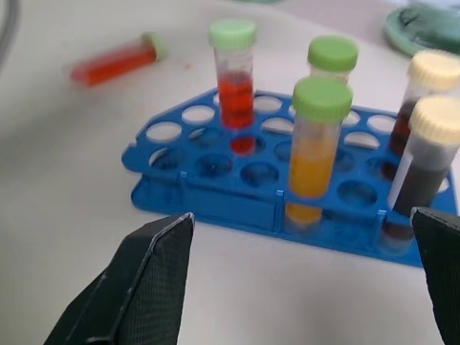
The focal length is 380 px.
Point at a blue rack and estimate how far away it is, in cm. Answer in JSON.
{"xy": [191, 170], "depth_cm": 26.7}
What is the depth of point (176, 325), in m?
0.085
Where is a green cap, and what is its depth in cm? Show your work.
Position in the image: (321, 98)
Edges: (292, 98), (351, 101)
Size in pixels = √((351 - 292)² + (101 - 98)²) = 59 px
True size ≈ 3.2 cm
Distance = focal length × true size / size in pixels = 380 × 3.2 / 59 = 20.6 cm
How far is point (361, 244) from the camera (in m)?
0.275
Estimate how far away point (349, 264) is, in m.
0.272
